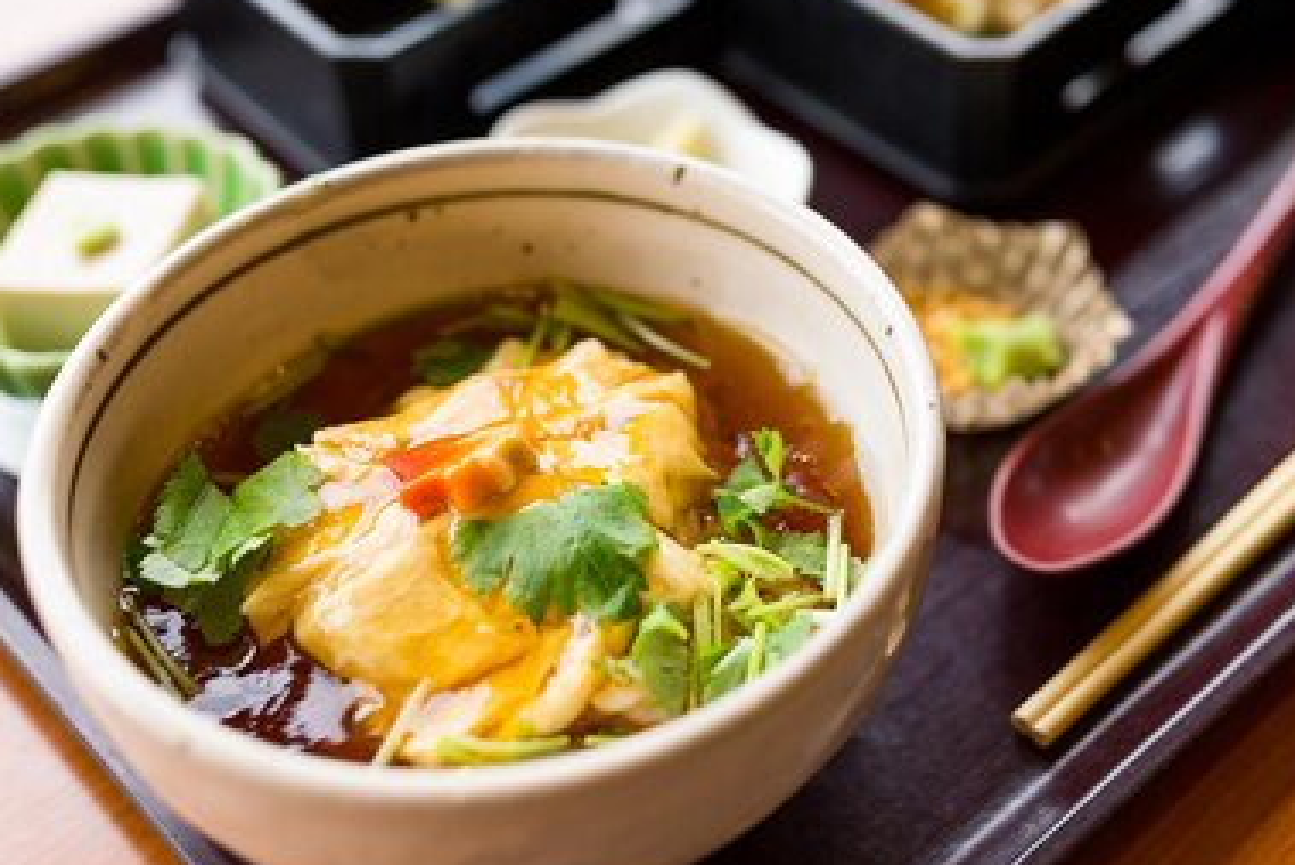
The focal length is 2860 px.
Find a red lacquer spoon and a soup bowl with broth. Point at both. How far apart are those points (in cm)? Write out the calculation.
Red lacquer spoon: at (1160, 388), depth ≈ 60.8 cm
Soup bowl with broth: at (415, 600), depth ≈ 49.9 cm
Offset in the image plane ≈ 14.5 cm
Depth offset = 60.8 - 49.9 = 10.9 cm
Straight-line distance = sqrt(offset in the image plane^2 + depth offset^2) = sqrt(14.5^2 + 10.9^2) = 18.1 cm
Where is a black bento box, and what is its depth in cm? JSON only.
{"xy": [408, 49], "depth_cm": 62.7}
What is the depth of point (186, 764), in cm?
45.9
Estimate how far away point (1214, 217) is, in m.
0.66
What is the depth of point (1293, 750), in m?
0.55
